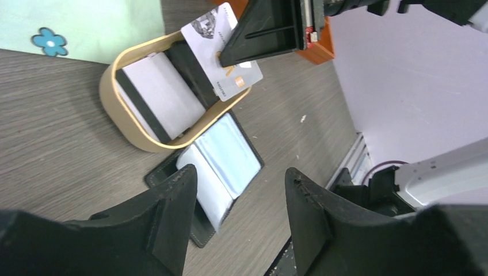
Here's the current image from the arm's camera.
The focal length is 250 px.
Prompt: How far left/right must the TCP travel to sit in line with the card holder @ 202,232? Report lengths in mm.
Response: I'd say 44 mm left.

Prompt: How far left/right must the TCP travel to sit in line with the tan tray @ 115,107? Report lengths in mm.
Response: I'd say 107 mm left.

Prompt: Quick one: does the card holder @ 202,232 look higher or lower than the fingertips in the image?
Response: The card holder @ 202,232 is lower in the image.

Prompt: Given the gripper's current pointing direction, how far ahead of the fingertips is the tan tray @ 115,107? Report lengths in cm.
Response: About 7.4 cm along the axis.

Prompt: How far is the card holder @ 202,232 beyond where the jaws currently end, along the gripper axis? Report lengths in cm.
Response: Still 1.7 cm.

